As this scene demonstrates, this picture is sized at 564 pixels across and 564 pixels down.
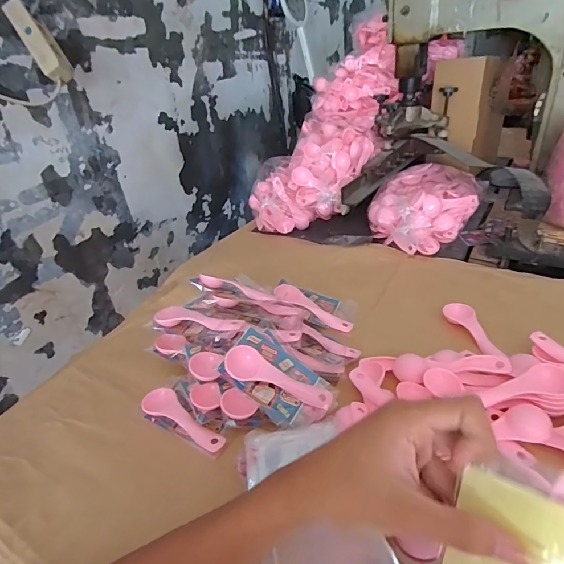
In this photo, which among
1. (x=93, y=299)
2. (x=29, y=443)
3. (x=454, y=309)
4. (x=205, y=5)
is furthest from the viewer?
(x=205, y=5)

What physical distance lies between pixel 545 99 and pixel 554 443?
0.64 m

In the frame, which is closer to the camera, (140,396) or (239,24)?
(140,396)

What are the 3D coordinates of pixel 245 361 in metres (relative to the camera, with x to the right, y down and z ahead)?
(-0.037, 0.080, 0.400)

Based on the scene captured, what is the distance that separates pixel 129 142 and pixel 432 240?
2.712 feet

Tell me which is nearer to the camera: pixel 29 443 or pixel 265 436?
pixel 265 436

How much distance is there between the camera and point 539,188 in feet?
2.05

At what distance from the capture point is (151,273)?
1.22 m

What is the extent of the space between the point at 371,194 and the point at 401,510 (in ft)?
1.94

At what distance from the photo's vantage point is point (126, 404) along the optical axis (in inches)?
17.40

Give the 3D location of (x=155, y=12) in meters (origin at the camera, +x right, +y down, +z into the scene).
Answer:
(-0.327, -0.693, 1.033)

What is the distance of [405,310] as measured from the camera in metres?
0.53

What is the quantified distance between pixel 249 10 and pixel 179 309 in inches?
48.77

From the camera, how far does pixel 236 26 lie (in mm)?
1283

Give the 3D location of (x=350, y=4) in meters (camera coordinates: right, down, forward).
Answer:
(0.304, -1.240, 1.792)

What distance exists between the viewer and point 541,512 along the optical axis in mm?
228

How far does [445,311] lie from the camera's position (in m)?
0.50

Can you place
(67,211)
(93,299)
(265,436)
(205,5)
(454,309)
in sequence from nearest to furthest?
(265,436) < (454,309) < (67,211) < (93,299) < (205,5)

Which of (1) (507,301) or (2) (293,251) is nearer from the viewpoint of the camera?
(1) (507,301)

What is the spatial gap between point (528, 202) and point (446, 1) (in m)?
0.41

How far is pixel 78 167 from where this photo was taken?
96.8 centimetres

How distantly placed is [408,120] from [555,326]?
0.55 m

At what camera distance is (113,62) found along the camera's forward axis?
3.216 ft
